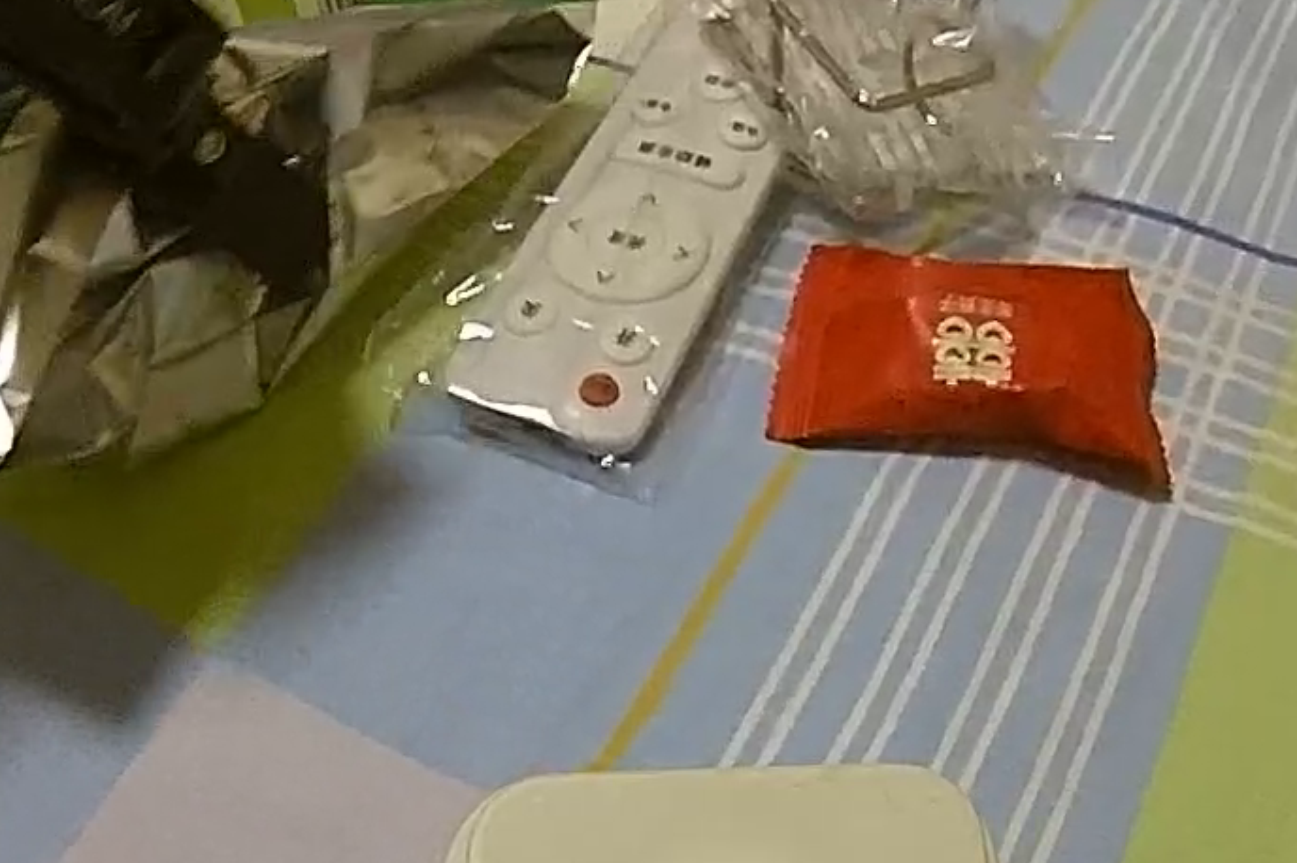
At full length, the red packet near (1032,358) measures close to 6.7 cm.
